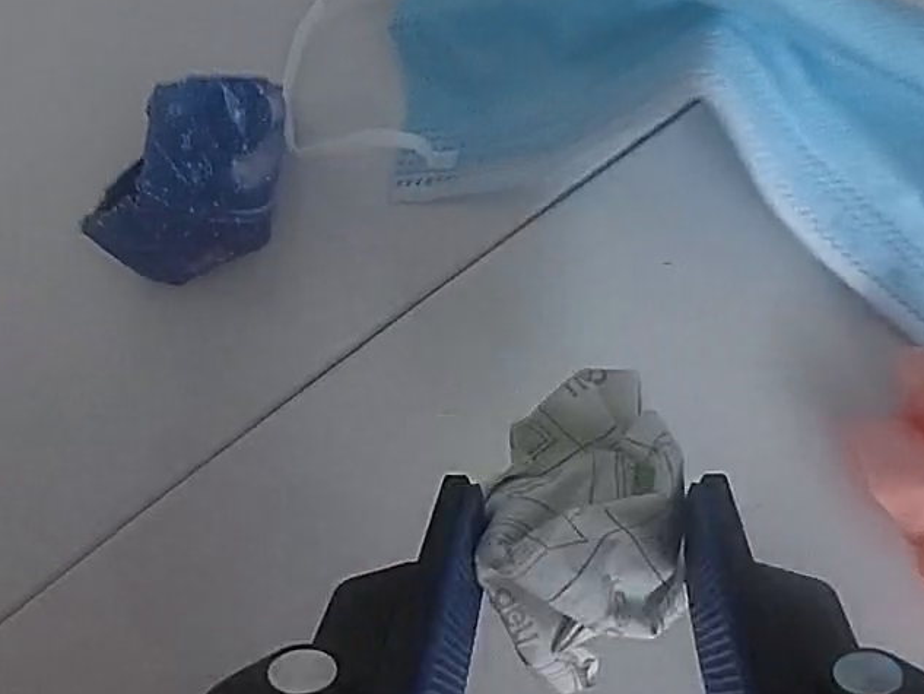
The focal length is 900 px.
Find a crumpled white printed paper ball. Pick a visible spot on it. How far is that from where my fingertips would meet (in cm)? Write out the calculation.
Where the fingertips would meet: at (588, 531), depth ≈ 12.9 cm
Crumpled white printed paper ball: at (584, 531), depth ≈ 11.2 cm
Forward = object depth - fingertip depth = 11.2 - 12.9 = -1.7 cm
Right of the fingertips ≈ -0.1 cm
Down from the fingertips ≈ -0.5 cm
Total distance = √(forward² + right² + down²) = √((-1.7)² + (-0.1)² + (-0.5)²) = 1.8 cm
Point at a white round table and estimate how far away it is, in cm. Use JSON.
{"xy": [145, 427], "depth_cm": 18.7}
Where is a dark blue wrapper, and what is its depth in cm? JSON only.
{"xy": [189, 181], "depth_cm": 17.9}
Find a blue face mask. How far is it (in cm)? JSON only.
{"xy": [730, 107], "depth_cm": 14.7}
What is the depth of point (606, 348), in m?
0.176
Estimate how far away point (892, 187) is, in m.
0.157
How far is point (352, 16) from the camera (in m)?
0.216
